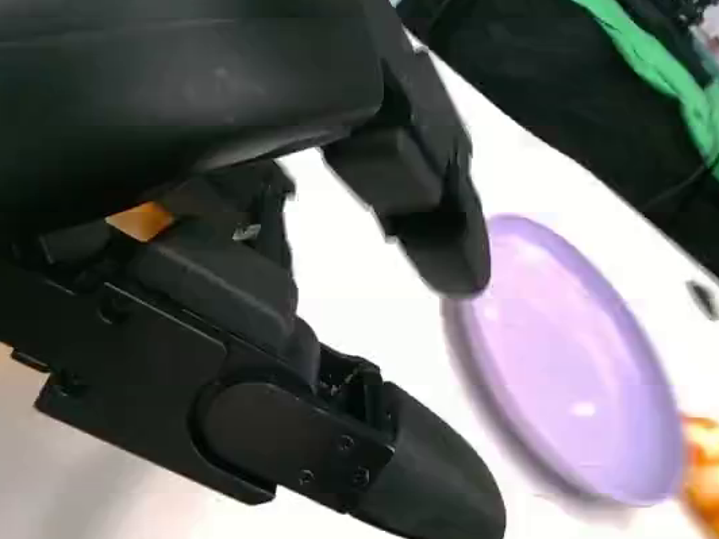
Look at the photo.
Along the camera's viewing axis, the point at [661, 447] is 0.334m out.
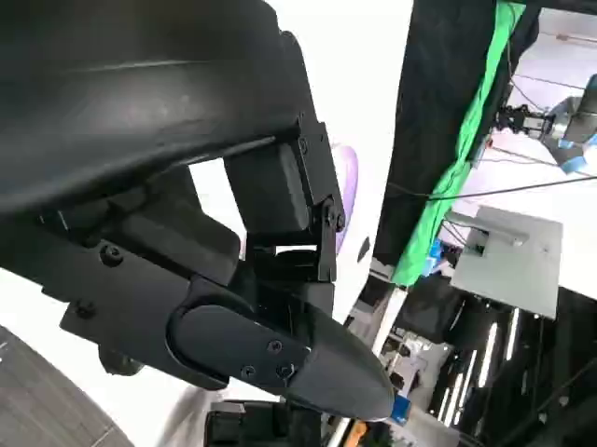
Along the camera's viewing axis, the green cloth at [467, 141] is 0.829m out.
